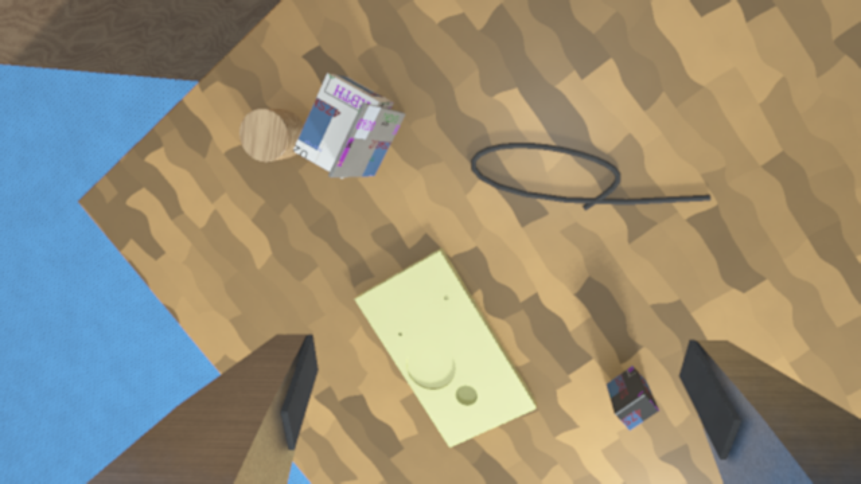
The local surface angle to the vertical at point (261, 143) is 90°.
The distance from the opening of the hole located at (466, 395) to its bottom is 11mm.
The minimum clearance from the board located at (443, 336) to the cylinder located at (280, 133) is 157mm.
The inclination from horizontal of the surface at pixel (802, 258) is 0°.
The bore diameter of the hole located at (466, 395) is 23mm.
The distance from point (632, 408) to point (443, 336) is 190mm.
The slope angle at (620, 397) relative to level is 90°.
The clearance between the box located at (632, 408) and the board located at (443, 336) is 73mm.
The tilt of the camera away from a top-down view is 17°.
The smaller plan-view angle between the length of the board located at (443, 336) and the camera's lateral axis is 58°.
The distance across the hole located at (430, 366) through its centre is 52mm.
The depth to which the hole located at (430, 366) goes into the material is 4mm.
